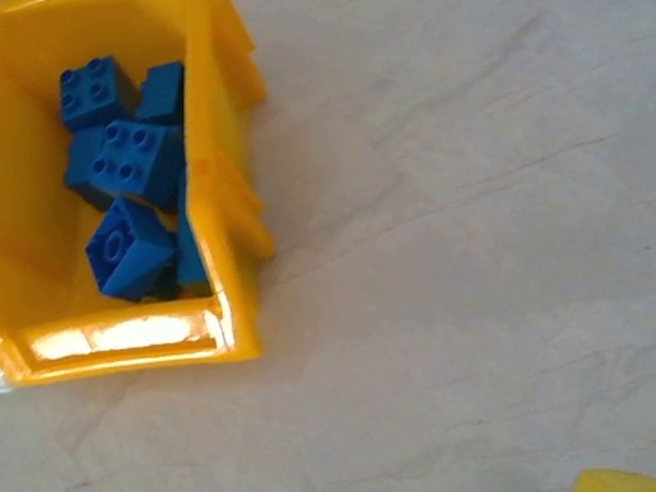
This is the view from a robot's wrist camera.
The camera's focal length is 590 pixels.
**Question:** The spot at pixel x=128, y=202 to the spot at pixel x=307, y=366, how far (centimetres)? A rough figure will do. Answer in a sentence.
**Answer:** The 3D distance between the spot at pixel x=128, y=202 and the spot at pixel x=307, y=366 comes to 10 centimetres.

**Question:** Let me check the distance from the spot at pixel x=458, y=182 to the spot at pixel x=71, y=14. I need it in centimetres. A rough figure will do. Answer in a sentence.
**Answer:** As the crow flies, the spot at pixel x=458, y=182 to the spot at pixel x=71, y=14 is 20 centimetres.

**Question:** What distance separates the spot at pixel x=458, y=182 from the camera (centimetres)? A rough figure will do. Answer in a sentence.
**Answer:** Judging by eye, the spot at pixel x=458, y=182 is 27 centimetres from the camera.

